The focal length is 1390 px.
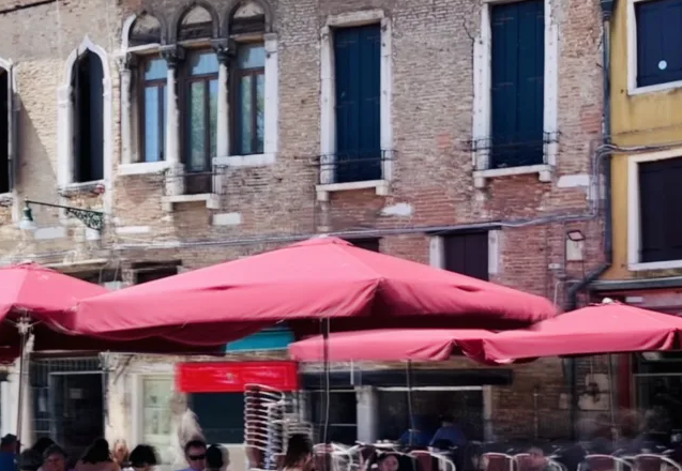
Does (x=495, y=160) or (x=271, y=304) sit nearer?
(x=271, y=304)

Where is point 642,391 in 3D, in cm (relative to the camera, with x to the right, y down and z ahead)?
(398, 205, 1836)

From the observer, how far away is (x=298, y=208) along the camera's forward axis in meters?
20.7

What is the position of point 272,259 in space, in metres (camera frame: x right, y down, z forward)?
(-0.50, 0.17, 10.02)

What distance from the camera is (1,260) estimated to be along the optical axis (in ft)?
77.7

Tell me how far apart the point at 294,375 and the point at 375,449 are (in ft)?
12.0

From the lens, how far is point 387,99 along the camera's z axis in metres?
20.0

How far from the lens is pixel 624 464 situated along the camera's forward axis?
15615 mm

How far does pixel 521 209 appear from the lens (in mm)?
18974

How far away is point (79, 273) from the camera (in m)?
22.9

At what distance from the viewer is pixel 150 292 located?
392 inches

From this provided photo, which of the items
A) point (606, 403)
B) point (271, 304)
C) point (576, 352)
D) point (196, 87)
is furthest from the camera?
point (196, 87)

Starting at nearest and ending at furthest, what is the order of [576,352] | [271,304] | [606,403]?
[271,304], [576,352], [606,403]

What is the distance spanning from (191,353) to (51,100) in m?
10.7

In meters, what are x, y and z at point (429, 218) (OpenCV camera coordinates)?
(1.26, -0.23, 19.61)

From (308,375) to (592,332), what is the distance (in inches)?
264

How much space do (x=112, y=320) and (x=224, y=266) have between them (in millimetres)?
949

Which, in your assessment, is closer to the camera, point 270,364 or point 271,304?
point 271,304

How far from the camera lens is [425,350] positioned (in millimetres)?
14199

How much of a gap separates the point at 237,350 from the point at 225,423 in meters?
1.36

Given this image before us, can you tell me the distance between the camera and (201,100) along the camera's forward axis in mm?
21643

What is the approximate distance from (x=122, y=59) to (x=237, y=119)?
237 centimetres

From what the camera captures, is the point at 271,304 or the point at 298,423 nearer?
the point at 271,304
